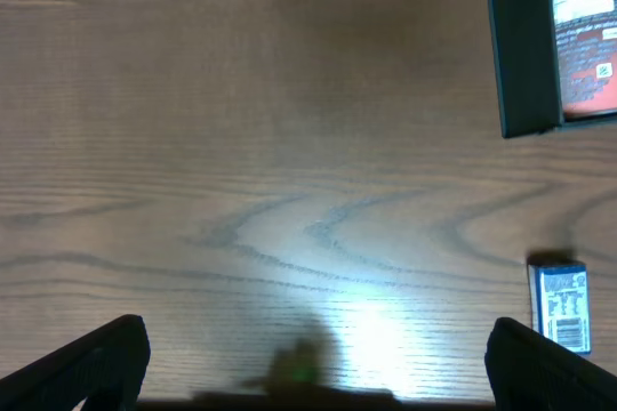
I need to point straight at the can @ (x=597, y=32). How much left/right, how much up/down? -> The sideways and vertical offset from the gripper's axis to the can @ (x=597, y=32) is 0.185 meters to the right and 0.068 meters up.
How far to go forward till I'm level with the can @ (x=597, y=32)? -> Along the tool axis, the can @ (x=597, y=32) sits beyond the tool tip by 0.194 meters.
